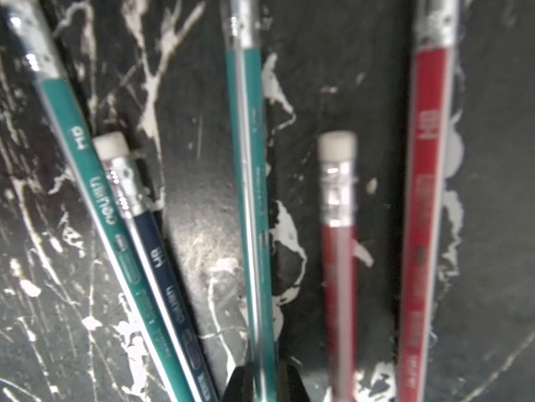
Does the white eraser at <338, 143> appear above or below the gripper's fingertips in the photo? Above.
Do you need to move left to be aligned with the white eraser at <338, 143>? Nope.
